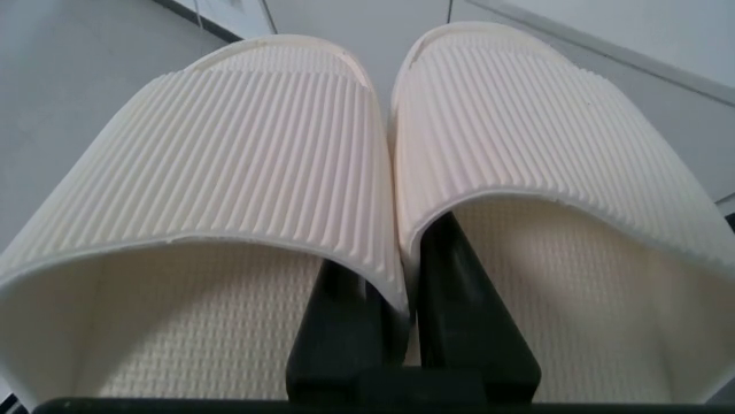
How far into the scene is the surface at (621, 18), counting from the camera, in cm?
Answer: 30
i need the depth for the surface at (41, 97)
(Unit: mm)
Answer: 1475
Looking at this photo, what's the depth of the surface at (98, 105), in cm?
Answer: 142
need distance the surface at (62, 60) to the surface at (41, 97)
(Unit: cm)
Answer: 17
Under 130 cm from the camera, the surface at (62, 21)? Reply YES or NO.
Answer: NO
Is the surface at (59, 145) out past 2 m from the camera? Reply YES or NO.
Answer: NO
